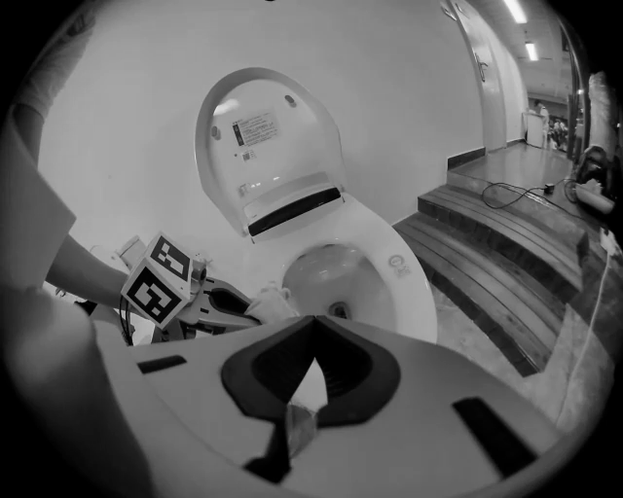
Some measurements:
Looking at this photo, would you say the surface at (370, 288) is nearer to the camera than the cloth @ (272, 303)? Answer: no
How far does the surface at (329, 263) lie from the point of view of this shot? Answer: 48.2 centimeters
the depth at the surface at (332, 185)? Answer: 45.3 centimeters
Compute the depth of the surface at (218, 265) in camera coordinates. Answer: 63.4 centimeters
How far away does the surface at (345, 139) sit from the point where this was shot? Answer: 53.7 centimeters
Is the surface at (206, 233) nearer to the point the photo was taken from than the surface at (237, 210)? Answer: no
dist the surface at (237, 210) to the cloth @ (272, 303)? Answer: 35.7 centimeters
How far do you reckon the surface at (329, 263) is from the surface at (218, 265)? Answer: 54.0 centimeters
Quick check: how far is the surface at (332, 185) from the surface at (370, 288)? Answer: 33.9 centimeters
